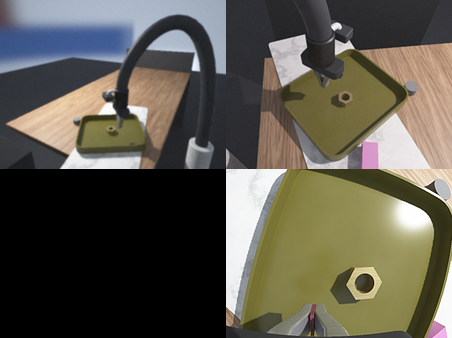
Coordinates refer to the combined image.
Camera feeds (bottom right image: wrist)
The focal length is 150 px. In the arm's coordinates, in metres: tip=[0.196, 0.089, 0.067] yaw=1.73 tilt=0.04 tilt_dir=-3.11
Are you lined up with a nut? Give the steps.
Nut: pixel (370, 287)
Where the gripper would land: (317, 297)
Offset right in the picture ≈ 0.067 m
Offset up in the picture ≈ 0.015 m
Picture right, in the arm's axes = (cos(yaw), sin(yaw)) = (cos(1.73), sin(1.73)) = (-0.159, 0.987)
Picture up, in the arm's axes = (-sin(yaw), cos(yaw)) = (-0.987, -0.159)
Move = offset right · picture right + offset up · picture up = 0.067 · (-0.159, 0.987) + 0.015 · (-0.987, -0.159) = (-0.025, 0.064) m
Goal = tip + move = (0.196, 0.089) + (-0.025, 0.064) = (0.171, 0.153) m
Distance to move = √((-0.025)² + 0.064²) = 0.069 m
Lined up (within 0.02 m)? 0.069 ≥ 0.02, so no
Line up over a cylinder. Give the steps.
Cylinder: pixel (440, 188)
Where the gripper would land: (317, 297)
Offset right in the picture ≈ 0.194 m
Offset up in the picture ≈ 0.160 m
Picture right, in the arm's axes = (cos(yaw), sin(yaw)) = (cos(1.73), sin(1.73)) = (-0.159, 0.987)
Picture up, in the arm's axes = (-sin(yaw), cos(yaw)) = (-0.987, -0.159)
Move = offset right · picture right + offset up · picture up = 0.194 · (-0.159, 0.987) + 0.160 · (-0.987, -0.159) = (-0.189, 0.166) m
Goal = tip + move = (0.196, 0.089) + (-0.189, 0.166) = (0.007, 0.255) m
Distance to move = √((-0.189)² + 0.166²) = 0.252 m
Already lined up (within 0.02 m)? 0.252 ≥ 0.02, so no
